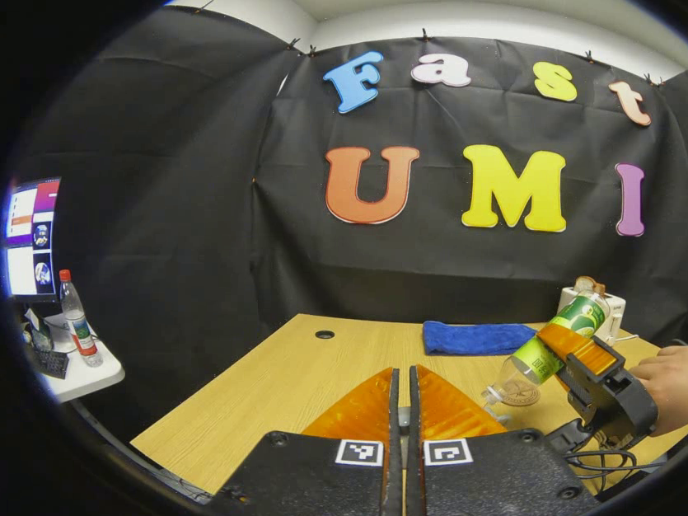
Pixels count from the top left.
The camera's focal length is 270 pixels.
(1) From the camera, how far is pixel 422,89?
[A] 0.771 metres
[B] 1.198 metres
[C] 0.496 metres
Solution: A
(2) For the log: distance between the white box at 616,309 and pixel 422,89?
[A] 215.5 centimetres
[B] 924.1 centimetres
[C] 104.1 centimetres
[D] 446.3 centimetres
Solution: C
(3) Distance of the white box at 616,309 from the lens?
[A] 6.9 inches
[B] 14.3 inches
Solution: B
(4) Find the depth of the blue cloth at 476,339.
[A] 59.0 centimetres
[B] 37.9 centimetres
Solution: A
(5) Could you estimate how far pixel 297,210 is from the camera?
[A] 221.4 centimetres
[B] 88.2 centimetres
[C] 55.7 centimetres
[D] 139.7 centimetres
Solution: B
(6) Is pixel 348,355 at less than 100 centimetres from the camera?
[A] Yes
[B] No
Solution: A
